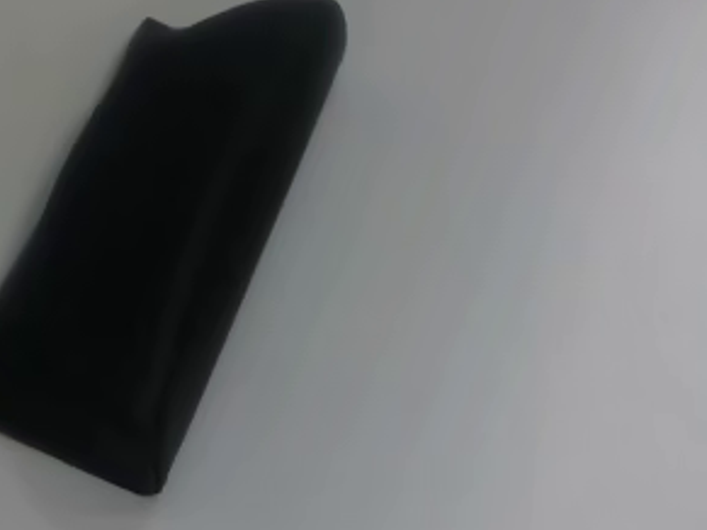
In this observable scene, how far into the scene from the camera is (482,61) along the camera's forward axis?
0.482 meters

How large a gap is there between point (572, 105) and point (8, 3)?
0.609 feet

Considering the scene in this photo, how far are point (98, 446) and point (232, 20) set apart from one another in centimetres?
15.5

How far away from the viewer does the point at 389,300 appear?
0.425 meters

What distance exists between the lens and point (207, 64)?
459 millimetres

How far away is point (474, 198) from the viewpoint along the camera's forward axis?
1.473 ft

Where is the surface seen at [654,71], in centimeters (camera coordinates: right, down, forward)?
(9.5, -6.1, 48.4)

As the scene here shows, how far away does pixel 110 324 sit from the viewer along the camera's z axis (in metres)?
0.404

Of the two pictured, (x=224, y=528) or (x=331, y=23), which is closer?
(x=224, y=528)

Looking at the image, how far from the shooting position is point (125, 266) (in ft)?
1.361

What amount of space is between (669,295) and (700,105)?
0.250 feet

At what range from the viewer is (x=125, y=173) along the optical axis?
43.5cm

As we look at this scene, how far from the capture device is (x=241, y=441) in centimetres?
39.5

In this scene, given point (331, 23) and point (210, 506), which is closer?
point (210, 506)

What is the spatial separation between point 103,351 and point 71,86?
107 mm

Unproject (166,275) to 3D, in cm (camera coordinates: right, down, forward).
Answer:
(-5.2, 0.3, 41.1)

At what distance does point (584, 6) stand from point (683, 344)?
0.438 ft

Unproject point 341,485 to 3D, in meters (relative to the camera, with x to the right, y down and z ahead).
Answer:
(-0.003, 0.057, 0.389)

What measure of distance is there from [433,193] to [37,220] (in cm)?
11.8

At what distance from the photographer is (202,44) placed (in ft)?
1.526
